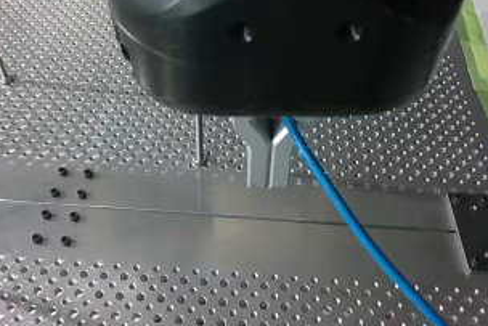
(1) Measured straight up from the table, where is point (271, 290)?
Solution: It's 0.0 cm up.
